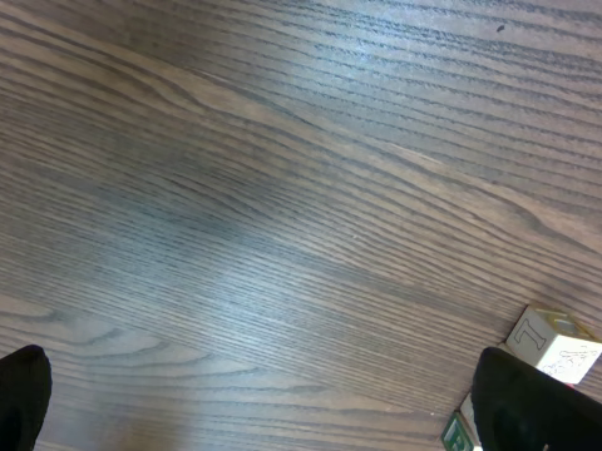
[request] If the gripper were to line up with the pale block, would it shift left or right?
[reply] Right
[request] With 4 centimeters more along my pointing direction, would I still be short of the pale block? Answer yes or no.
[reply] Yes
